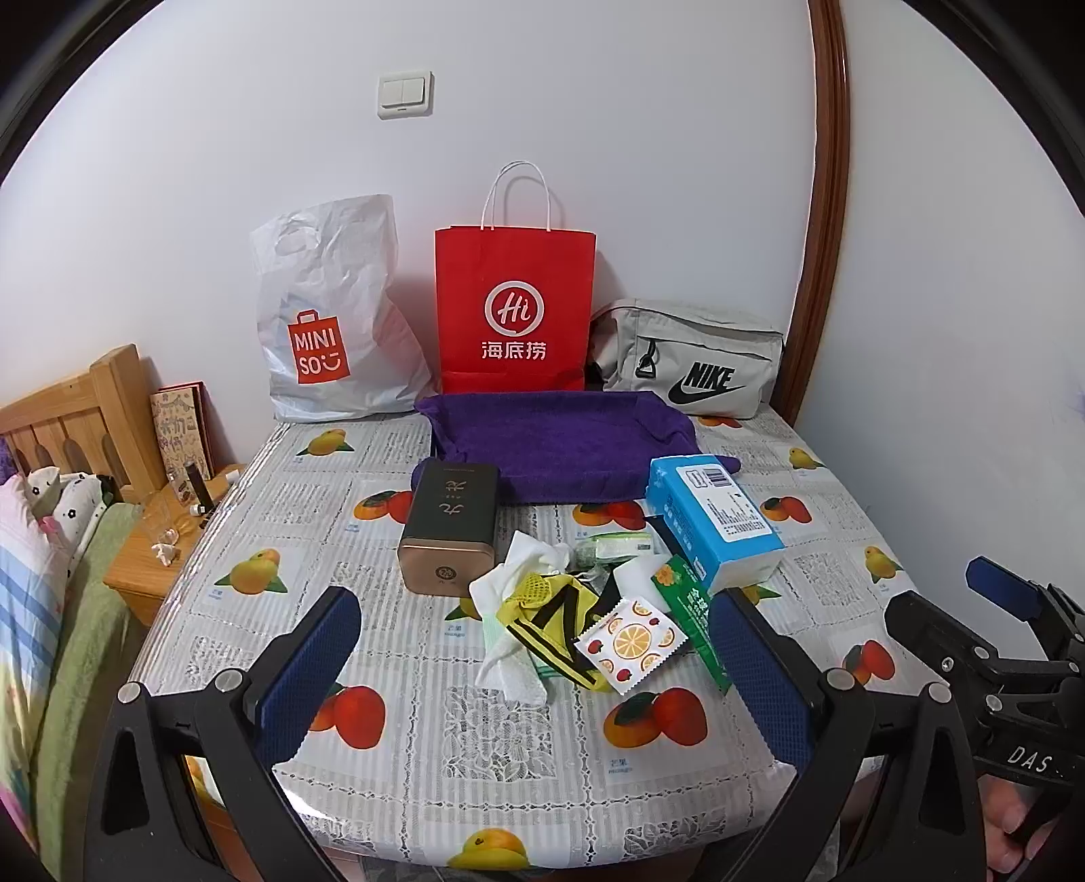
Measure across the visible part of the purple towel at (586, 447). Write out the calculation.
Actual span ≈ 34.4 cm
Edge pixels: (435, 447), (697, 447)
Span in pixels = 697 − 435 = 262 px
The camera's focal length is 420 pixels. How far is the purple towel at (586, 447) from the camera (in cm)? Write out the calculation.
Distance from the camera = focal length × actual span / span in pixels = 420 × 34.4 / 262 = 55.1 cm
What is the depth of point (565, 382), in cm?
64.0
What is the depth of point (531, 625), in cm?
29.2
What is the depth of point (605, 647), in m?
0.281
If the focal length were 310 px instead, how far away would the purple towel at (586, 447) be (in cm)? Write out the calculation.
Distance from the camera = focal length × actual span / span in pixels = 310 × 34.4 / 262 = 40.7 cm
